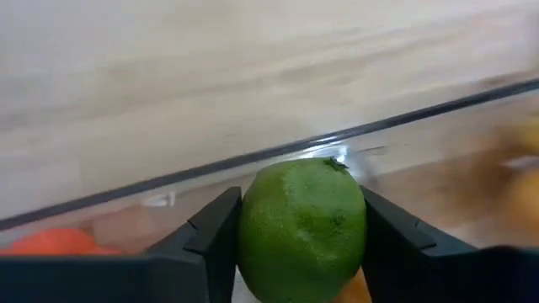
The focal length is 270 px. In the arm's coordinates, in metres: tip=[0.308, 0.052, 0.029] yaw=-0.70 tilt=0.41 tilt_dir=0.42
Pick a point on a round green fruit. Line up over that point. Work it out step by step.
Round green fruit: pixel (301, 229)
Going straight down, the gripper lands at: (296, 201)
Error right in the picture ≈ -0.007 m
Error up in the picture ≈ -0.002 m
Picture right, in the arm's axes = (cos(yaw), sin(yaw)) = (cos(-0.70), sin(-0.70)) = (0.765, -0.644)
Picture up, in the arm's axes = (-sin(yaw), cos(yaw)) = (0.644, 0.765)
Move = error right × picture right + error up × picture up = -0.007 × (0.765, -0.644) + (-0.002) × (0.644, 0.765) = (-0.007, 0.003) m
Goal = tip + move = (0.308, 0.052) + (-0.007, 0.003) = (0.301, 0.055) m
Distance to move = √((-0.007)² + 0.003²) = 0.008 m
Already lined up (within 0.02 m)? 0.008 < 0.02, so yes
